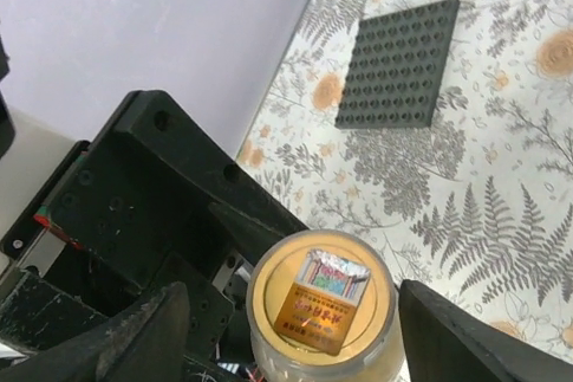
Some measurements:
Right now, the dark grey studded plate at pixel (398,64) is 43.5 centimeters from the gripper tips.
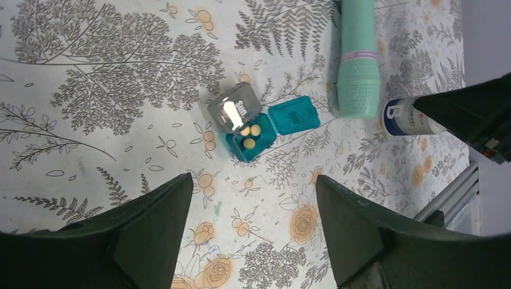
Right now, the shut grey cube box at pixel (235,108) is 7.2 centimeters from the gripper tips.
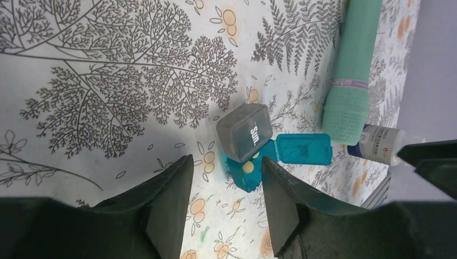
Right now, the teal cube box at pixel (254,176) is 3.3 centimeters from the gripper tips.
